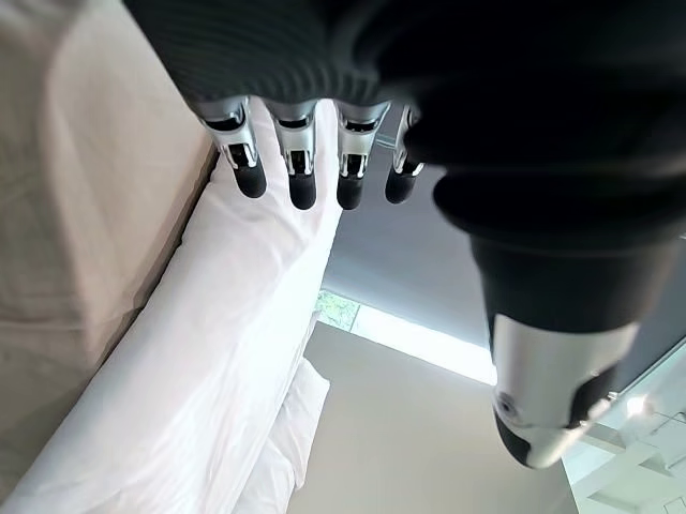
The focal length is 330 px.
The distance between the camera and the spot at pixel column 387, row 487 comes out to 131 centimeters.
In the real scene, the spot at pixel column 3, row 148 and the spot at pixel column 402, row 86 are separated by 21 centimeters, point to point.
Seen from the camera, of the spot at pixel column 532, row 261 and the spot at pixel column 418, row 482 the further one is the spot at pixel column 418, row 482.
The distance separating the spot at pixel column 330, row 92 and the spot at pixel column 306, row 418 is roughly 128 centimeters.
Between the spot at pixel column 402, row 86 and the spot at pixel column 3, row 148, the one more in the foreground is the spot at pixel column 402, row 86.
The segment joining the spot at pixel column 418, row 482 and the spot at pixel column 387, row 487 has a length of 15 centimeters.
